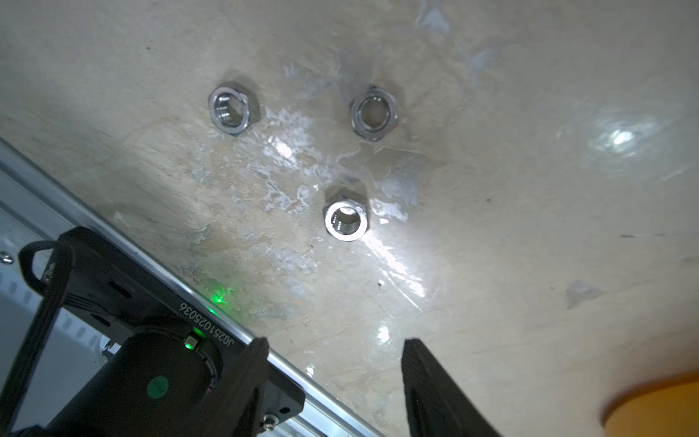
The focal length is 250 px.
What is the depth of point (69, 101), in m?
0.12
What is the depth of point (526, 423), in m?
0.17
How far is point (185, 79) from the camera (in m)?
0.11
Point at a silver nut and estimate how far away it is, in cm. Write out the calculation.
Pixel: (372, 106)
Edges: (358, 95), (389, 131)
Apparent span = sqrt((389 - 358)**2 + (131 - 95)**2) = 48 px
Actual span ~ 1.9 cm
Distance from the camera = focal length * actual span / apparent span = 250 * 1.9 / 48 = 9.9 cm
